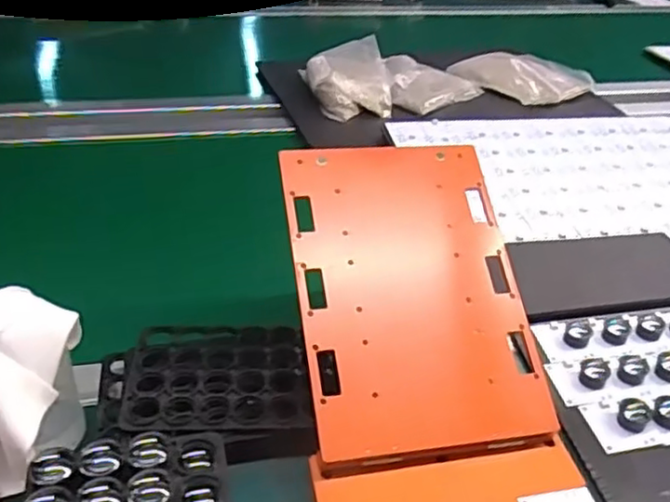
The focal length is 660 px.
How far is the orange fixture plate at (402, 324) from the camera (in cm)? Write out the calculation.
Endpoints: (398, 147), (440, 450)
Real size ~ 21.8 cm
Apparent size = sqrt((440 - 398)**2 + (450 - 147)**2) = 306 px
Depth = focal length * real size / apparent size = 660 * 21.8 / 306 = 47.0 cm
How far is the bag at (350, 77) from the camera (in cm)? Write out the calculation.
Endpoints: (355, 40), (383, 118)
Real size ~ 12.2 cm
Apparent size = sqrt((383 - 355)**2 + (118 - 40)**2) = 83 px
Depth = focal length * real size / apparent size = 660 * 12.2 / 83 = 97.0 cm
